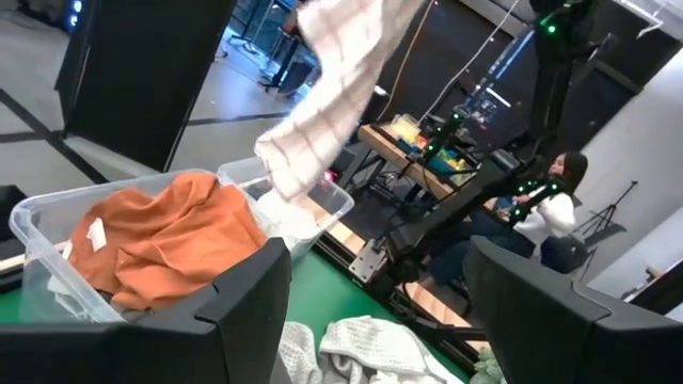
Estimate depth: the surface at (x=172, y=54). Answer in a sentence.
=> The picture puts the surface at (x=172, y=54) at a depth of 1.60 m.
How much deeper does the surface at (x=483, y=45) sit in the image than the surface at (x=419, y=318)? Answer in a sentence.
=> The depth gap between the surface at (x=419, y=318) and the farther surface at (x=483, y=45) is 2.80 m.
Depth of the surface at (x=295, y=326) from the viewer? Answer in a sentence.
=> The depth of the surface at (x=295, y=326) is 0.54 m.
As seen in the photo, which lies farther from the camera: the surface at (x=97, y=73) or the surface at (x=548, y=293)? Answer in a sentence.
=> Of the surface at (x=97, y=73) and the surface at (x=548, y=293), the one sitting further away is the surface at (x=97, y=73).
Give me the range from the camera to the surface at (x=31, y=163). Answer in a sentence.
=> The estimated depth of the surface at (x=31, y=163) from the camera is 1.51 m.
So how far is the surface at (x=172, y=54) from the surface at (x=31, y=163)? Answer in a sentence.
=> distance from the surface at (x=172, y=54) to the surface at (x=31, y=163) is roughly 0.78 m
